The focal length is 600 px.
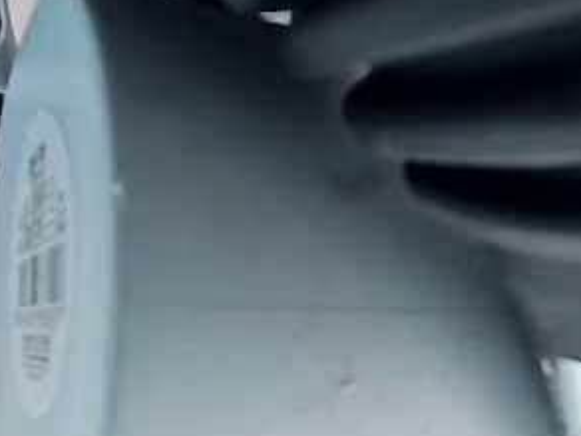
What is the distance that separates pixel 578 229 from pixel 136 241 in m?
0.046

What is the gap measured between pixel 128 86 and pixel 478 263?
0.050 meters

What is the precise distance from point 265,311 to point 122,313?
0.016 m

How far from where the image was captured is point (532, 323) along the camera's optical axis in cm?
7.8

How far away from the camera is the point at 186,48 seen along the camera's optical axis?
0.245 feet

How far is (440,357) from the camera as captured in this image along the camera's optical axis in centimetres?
7.5

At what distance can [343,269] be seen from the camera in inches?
2.87

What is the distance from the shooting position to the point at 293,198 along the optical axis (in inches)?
2.88

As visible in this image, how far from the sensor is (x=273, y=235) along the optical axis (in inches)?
2.76

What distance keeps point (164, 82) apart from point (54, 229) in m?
0.024

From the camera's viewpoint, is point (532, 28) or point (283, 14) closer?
point (532, 28)

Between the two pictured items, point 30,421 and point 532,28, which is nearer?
point 532,28

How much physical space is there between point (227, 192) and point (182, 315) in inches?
0.60

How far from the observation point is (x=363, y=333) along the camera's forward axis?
72 mm

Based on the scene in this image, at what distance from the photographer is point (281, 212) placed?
0.072m

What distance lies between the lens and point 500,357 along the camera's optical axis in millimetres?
79

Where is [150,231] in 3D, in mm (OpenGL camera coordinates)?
(-15, -1, -64)

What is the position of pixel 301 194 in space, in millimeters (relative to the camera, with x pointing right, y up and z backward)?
(1, 3, -74)

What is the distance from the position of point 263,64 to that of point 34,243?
0.040 m

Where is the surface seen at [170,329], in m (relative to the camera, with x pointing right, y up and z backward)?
(-0.013, -0.012, -0.062)
